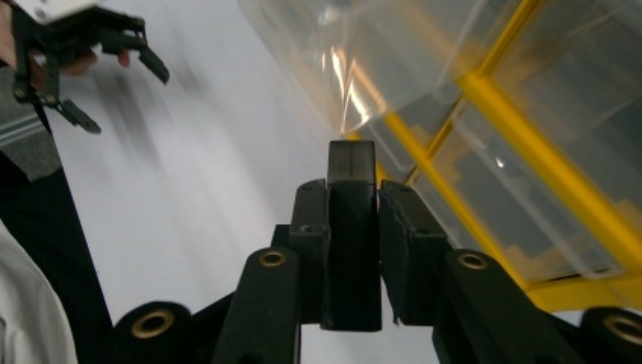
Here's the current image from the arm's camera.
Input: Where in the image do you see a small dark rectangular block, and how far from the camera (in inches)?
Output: (352,161), 3.7in
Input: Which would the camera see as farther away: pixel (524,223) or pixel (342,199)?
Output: Pixel (524,223).
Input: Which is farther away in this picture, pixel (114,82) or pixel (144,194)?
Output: Pixel (114,82).
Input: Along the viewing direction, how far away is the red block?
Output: This photo doesn't show any red block.
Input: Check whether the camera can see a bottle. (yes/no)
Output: No.
